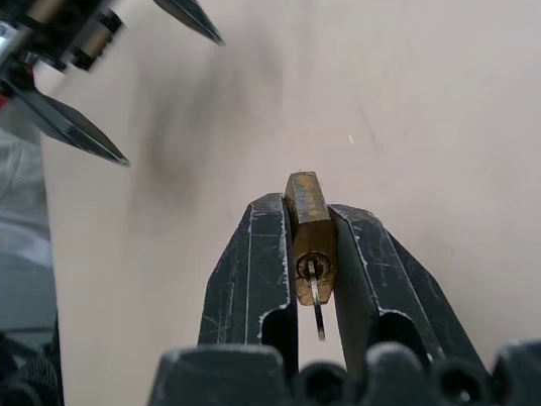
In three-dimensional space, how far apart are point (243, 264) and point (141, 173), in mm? 181
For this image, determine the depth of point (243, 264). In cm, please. 6.9
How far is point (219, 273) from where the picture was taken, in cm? 6.8
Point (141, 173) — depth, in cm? 23.3
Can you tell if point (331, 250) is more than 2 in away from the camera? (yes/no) yes
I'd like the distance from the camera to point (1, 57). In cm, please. 17.8
